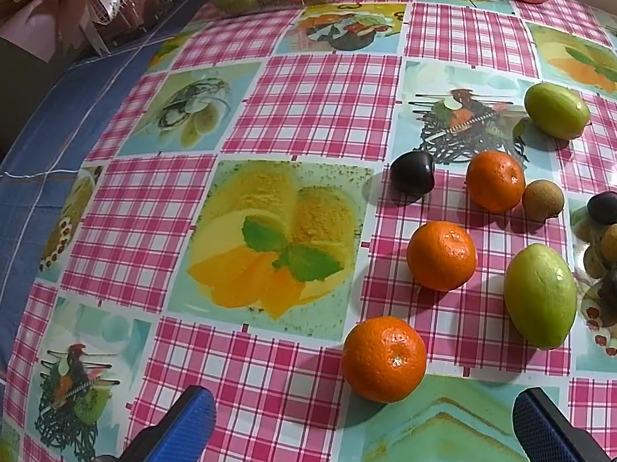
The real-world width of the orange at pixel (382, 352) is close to 1.5 inches.
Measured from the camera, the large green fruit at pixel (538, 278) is 6.1 inches away.
